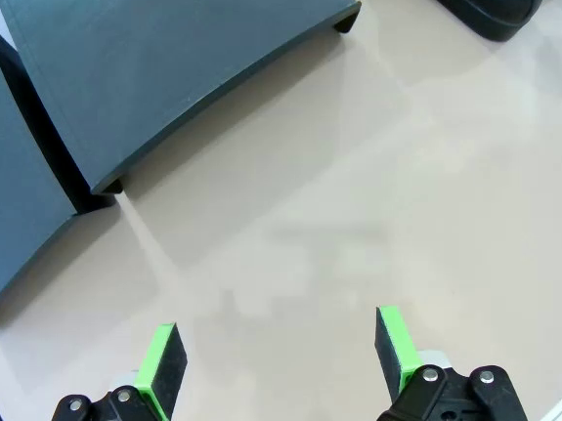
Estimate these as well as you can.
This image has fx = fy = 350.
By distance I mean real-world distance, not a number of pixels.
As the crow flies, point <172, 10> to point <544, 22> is 13.2 in.
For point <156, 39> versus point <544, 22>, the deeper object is point <544, 22>.
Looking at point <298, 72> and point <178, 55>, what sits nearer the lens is point <178, 55>.
